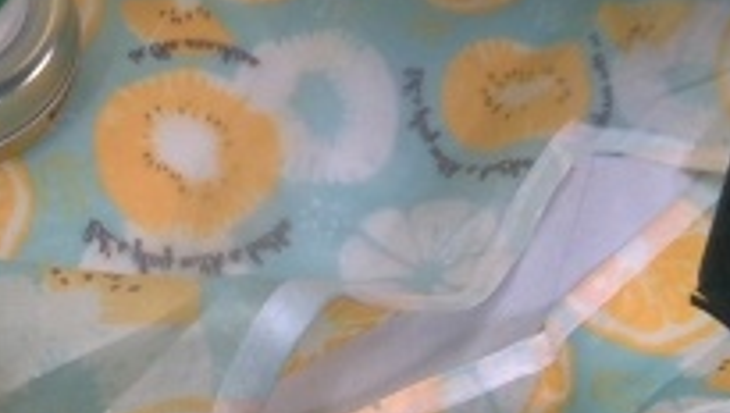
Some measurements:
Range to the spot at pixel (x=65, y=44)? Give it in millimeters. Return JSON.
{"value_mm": 176}
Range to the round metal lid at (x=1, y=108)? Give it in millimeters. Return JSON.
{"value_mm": 161}
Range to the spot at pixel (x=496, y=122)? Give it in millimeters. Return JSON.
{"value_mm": 215}
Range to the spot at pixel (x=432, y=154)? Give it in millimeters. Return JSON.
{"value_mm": 207}
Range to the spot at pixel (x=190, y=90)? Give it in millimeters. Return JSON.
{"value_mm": 196}
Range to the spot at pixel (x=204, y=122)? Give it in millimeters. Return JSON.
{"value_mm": 193}
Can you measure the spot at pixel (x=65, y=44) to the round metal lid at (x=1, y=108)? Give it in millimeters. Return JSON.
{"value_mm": 24}
